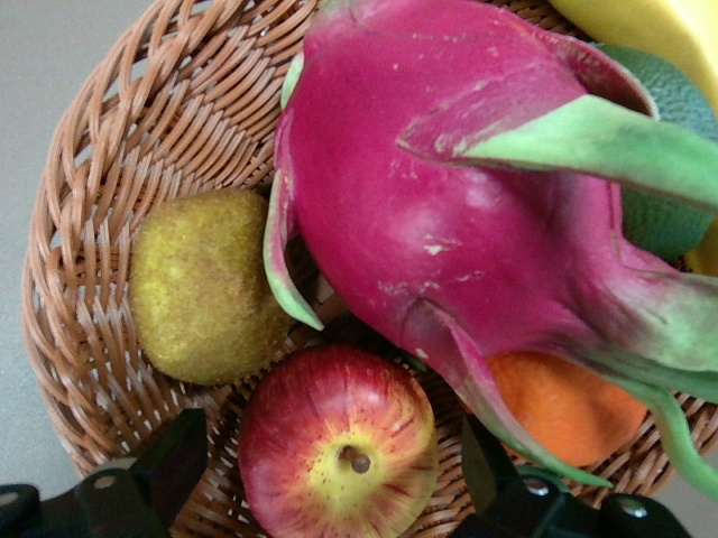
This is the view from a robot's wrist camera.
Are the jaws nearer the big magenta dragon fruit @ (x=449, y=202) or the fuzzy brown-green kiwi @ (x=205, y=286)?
The fuzzy brown-green kiwi
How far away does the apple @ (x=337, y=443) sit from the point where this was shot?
Approx. 13.8 centimetres
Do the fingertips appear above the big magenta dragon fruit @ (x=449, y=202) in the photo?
No
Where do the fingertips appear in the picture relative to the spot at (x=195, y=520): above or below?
Above
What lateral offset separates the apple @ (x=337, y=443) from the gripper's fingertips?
Right 0.2 centimetres
